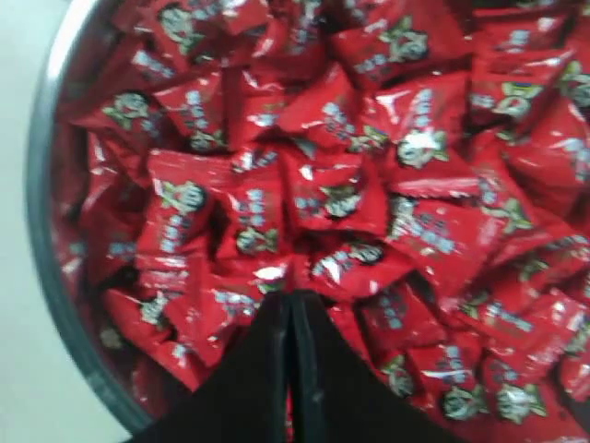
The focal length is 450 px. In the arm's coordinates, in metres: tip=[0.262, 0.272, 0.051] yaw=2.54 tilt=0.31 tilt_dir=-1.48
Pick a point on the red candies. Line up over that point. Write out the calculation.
Red candies: at (323, 197)
Where the gripper would land: (313, 279)
Error right in the image ~ 0.003 m
Error up in the image ~ 0.029 m
Image right, in the arm's axes = (cos(yaw), sin(yaw)) = (cos(2.54), sin(2.54)) = (-0.824, 0.566)
Image up, in the arm's axes = (-sin(yaw), cos(yaw)) = (-0.566, -0.824)
Move = error right * image right + error up * image up = 0.003 * (-0.824, 0.566) + 0.029 * (-0.566, -0.824) = (-0.019, -0.022) m
Target = tip + move = (0.262, 0.272) + (-0.019, -0.022) = (0.243, 0.250) m
Distance to move = sqrt((-0.019)**2 + (-0.022)**2) = 0.029 m
Lined up to begin with (within 0.02 m)? 0.029 >= 0.02, so no
